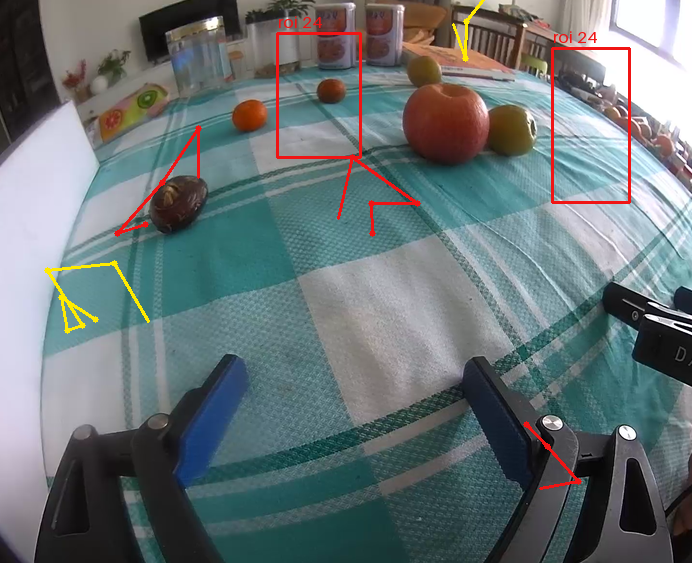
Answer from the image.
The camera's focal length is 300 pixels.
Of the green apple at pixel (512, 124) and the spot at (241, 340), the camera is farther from the green apple at pixel (512, 124).
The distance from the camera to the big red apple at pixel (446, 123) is 16.8 centimetres.
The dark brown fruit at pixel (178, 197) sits 15.6 centimetres from the camera.
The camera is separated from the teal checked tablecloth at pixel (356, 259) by 14.6 centimetres.
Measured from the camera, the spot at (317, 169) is 19.5 centimetres away.
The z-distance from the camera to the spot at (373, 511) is 7.9 centimetres.
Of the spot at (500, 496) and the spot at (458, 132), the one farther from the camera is the spot at (458, 132).
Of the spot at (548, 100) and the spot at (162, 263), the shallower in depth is the spot at (162, 263).
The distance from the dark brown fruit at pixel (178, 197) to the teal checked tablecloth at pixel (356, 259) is 11.5 centimetres.
